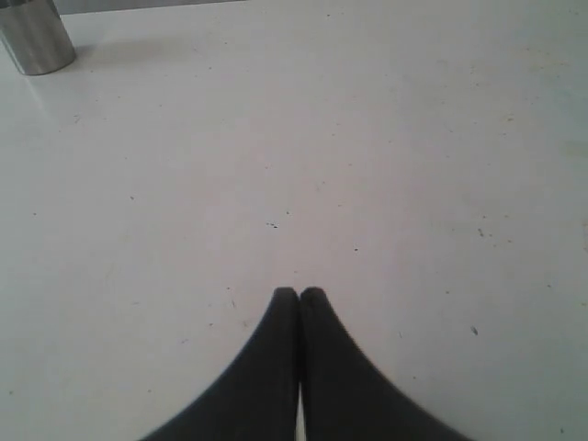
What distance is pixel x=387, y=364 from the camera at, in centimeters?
23.2 cm
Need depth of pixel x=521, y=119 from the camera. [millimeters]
398 mm
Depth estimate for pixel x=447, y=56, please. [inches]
19.9 in
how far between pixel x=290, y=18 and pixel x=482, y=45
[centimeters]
26.1 cm
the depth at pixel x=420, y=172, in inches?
13.9 in
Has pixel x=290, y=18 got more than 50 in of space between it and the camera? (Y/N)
N
